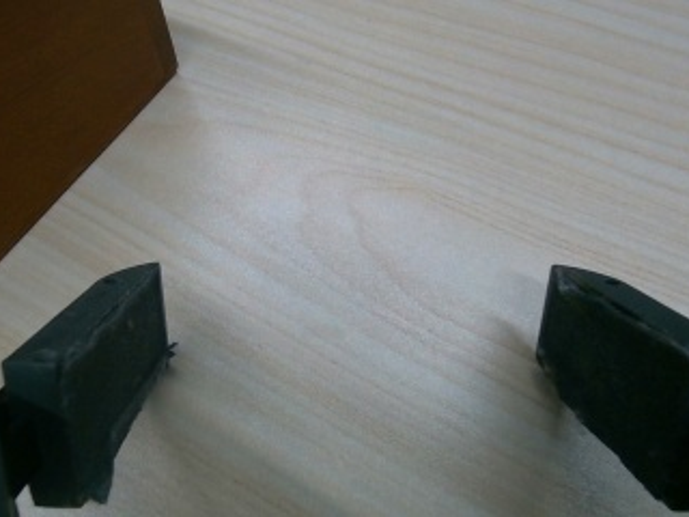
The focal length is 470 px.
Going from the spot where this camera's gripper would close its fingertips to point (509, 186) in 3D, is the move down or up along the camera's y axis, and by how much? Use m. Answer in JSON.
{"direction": "up", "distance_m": 0.025}

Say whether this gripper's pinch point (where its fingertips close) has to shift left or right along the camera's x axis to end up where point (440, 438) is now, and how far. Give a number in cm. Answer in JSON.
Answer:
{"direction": "right", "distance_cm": 1.8}

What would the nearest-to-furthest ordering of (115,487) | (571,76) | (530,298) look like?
(115,487)
(530,298)
(571,76)

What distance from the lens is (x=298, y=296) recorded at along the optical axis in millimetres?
108

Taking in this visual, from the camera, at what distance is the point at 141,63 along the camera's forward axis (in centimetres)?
12.5

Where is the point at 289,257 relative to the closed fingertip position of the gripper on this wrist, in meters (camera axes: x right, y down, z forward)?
(-0.014, -0.007, 0.000)

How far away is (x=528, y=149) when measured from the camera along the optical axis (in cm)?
13.4

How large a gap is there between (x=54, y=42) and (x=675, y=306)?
152mm

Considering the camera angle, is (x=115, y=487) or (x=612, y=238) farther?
(x=612, y=238)

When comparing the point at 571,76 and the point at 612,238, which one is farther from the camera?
the point at 571,76

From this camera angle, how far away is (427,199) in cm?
12.3

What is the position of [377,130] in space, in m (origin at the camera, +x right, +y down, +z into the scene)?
(0.009, -0.036, 0.134)

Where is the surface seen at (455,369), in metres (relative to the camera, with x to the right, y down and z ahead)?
(0.023, 0.024, 0.102)

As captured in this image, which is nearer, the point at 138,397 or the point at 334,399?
the point at 138,397

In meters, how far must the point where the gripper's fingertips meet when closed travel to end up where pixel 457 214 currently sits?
0.034

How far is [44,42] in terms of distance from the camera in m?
0.095

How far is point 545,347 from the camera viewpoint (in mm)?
99

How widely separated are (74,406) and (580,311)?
77 mm

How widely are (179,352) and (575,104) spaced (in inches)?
5.16

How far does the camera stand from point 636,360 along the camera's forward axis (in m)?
0.069

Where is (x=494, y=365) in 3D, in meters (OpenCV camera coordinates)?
(0.032, 0.023, 0.103)

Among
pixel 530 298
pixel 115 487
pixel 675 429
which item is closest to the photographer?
pixel 675 429

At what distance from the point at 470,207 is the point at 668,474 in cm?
7.2

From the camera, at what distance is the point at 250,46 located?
0.149 m

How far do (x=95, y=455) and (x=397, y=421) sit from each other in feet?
0.186

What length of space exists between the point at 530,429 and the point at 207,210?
3.50 inches

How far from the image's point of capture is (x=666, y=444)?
0.065m
